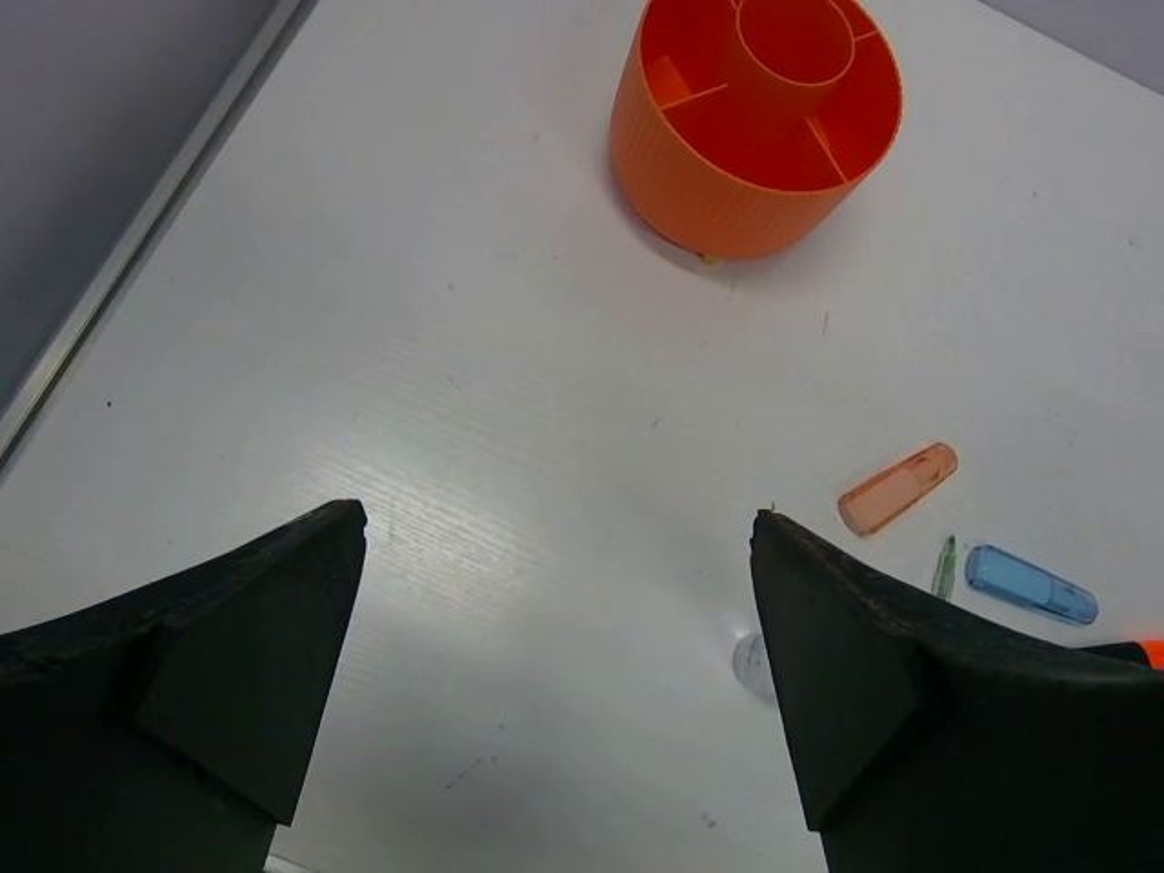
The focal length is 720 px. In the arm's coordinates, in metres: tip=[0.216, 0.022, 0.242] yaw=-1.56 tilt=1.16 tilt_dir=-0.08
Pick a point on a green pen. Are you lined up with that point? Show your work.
Green pen: pixel (943, 577)
Spot straight below the gripper: (479, 592)
Error right in the picture ≈ 0.271 m
Error up in the picture ≈ 0.013 m
Picture right, in the arm's axes = (cos(yaw), sin(yaw)) = (cos(-1.56), sin(-1.56)) = (0.011, -1.000)
Picture up, in the arm's axes = (-sin(yaw), cos(yaw)) = (1.000, 0.011)
Move = error right × picture right + error up × picture up = 0.271 × (0.011, -1.000) + 0.013 × (1.000, 0.011) = (0.016, -0.271) m
Goal = tip + move = (0.216, 0.022) + (0.016, -0.271) = (0.232, -0.249) m
Distance to move = √(0.016² + (-0.271)²) = 0.271 m
Lined up (within 0.02 m)? 0.271 ≥ 0.02, so no
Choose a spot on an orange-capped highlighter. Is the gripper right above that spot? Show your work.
Orange-capped highlighter: pixel (899, 486)
Spot straight below the gripper: (479, 592)
Error right in the picture ≈ 0.241 m
Error up in the picture ≈ 0.064 m
Picture right, in the arm's axes = (cos(yaw), sin(yaw)) = (cos(-1.56), sin(-1.56)) = (0.011, -1.000)
Picture up, in the arm's axes = (-sin(yaw), cos(yaw)) = (1.000, 0.011)
Move = error right × picture right + error up × picture up = 0.241 × (0.011, -1.000) + 0.064 × (1.000, 0.011) = (0.067, -0.240) m
Goal = tip + move = (0.216, 0.022) + (0.067, -0.240) = (0.283, -0.218) m
Distance to move = √(0.067² + (-0.240)²) = 0.249 m
Lined up (within 0.02 m)? 0.249 ≥ 0.02, so no
